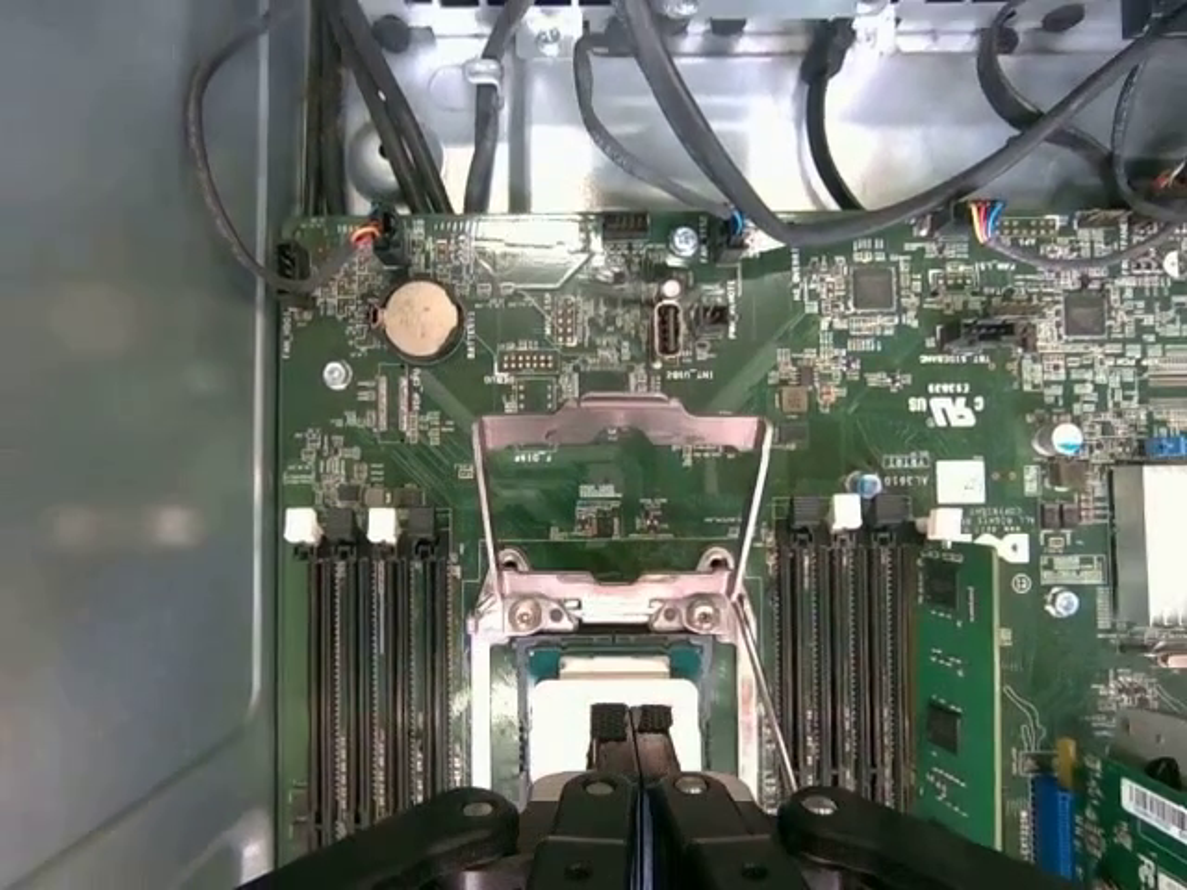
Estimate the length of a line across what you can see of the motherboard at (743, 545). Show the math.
Actual size: about 22.4 cm
Opposite edges: (282, 531), (1174, 559)
Size in the image = sqrt((1174 - 282)^2 + (559 - 531)^2) = 892 px
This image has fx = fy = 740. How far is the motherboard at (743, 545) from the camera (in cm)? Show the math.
Depth = focal length * actual size / size in the image = 740 * 22.4 / 892 = 18.6 cm
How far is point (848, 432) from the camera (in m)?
0.198
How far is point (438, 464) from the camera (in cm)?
19.8
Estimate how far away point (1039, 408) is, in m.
0.198
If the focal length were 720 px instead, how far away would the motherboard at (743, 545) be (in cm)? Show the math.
Depth = focal length * actual size / size in the image = 720 * 22.4 / 892 = 18.1 cm
